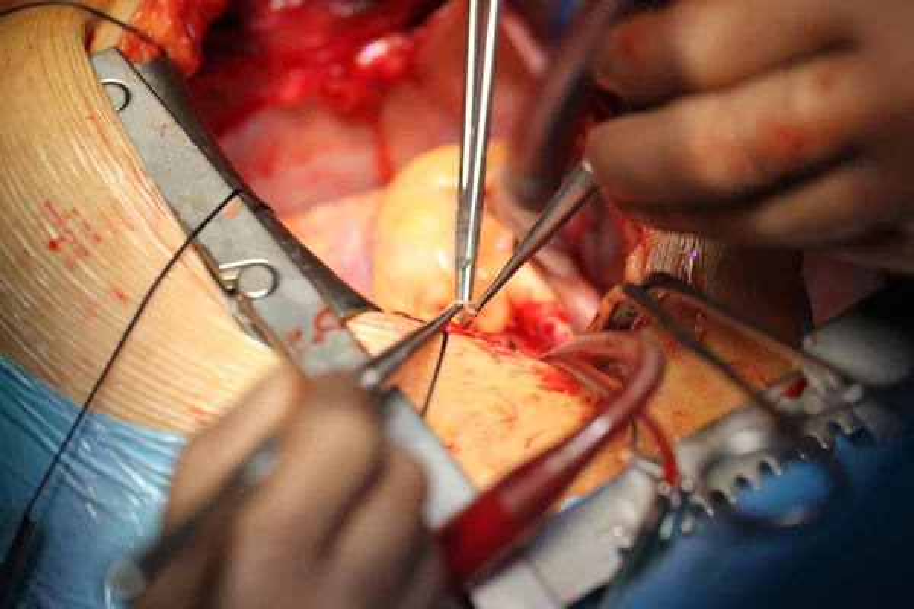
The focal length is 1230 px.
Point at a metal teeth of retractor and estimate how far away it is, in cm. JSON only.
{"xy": [773, 463], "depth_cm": 44.8}
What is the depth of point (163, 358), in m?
0.481
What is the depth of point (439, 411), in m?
0.484
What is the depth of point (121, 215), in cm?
49.8
